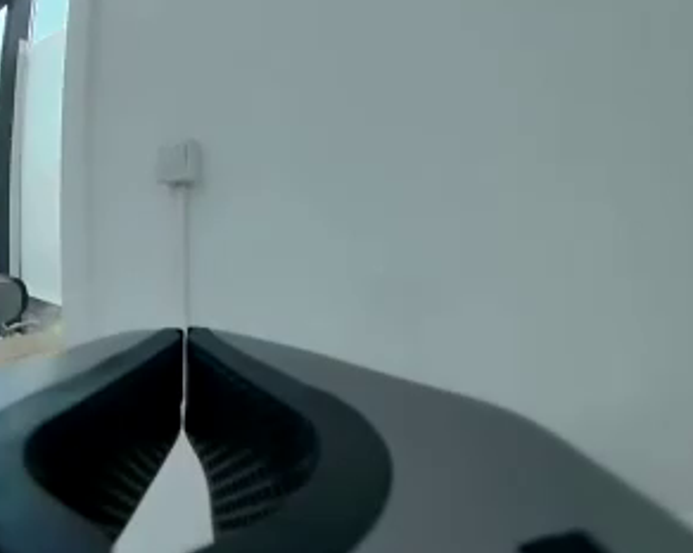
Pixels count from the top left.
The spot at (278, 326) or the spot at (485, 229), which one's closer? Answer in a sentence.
The spot at (485, 229) is closer.
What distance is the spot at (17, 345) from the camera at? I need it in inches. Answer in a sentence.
It's roughly 26.4 in from the lens.
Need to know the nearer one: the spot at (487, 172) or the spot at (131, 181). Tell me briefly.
The spot at (487, 172), it seems.
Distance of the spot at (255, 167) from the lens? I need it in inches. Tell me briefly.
Roughly 21.9 in.
